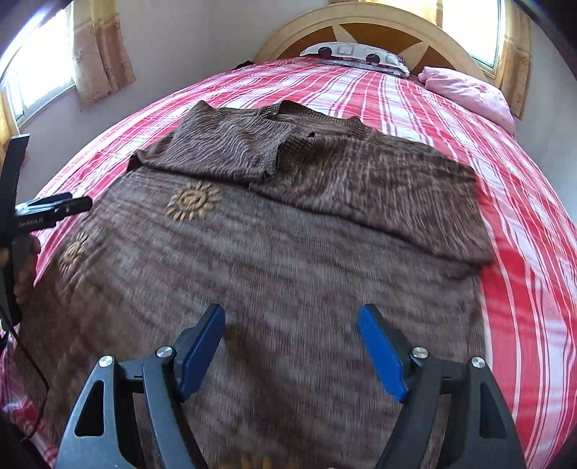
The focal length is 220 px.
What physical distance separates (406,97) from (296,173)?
0.595 metres

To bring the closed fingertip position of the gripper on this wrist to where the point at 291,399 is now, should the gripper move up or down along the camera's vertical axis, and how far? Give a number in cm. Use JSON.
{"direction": "down", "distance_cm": 3.7}

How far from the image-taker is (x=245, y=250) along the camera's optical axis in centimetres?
15.3

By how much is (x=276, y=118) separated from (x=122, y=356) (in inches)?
13.33

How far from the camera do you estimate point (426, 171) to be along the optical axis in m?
0.206

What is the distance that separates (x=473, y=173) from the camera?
0.658ft

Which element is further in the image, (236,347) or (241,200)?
(241,200)

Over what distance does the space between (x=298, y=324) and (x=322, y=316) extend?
0.014 meters

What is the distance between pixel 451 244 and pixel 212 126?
34.3cm

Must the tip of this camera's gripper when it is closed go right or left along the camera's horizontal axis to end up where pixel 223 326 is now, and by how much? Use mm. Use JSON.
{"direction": "left", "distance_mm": 37}

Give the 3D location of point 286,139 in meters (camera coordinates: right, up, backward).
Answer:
(-0.005, 0.114, -0.212)

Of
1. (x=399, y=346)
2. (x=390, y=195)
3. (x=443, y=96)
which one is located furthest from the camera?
(x=443, y=96)

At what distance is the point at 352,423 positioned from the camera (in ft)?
0.257

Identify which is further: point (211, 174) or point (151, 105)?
point (151, 105)

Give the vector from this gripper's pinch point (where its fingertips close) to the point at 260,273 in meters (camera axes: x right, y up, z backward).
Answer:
(-0.021, 0.020, -0.011)

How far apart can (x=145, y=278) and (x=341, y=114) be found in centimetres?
37.0

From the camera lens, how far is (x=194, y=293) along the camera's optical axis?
5.18 inches

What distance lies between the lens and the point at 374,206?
17.5 cm

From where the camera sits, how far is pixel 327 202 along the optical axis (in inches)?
6.92

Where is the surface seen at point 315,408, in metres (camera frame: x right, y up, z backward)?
(0.012, -0.077, -0.086)

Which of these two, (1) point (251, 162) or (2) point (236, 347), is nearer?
(2) point (236, 347)

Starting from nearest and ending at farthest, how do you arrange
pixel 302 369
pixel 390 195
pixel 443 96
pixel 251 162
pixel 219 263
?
pixel 302 369 → pixel 219 263 → pixel 390 195 → pixel 251 162 → pixel 443 96

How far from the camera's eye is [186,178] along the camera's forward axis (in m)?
0.213

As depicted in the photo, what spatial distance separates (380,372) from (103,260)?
8.73 inches

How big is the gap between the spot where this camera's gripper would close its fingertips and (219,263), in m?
0.059

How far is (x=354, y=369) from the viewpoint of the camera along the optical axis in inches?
3.81

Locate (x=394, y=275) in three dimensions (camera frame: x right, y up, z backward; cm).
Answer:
(6.7, -1.7, -13.2)
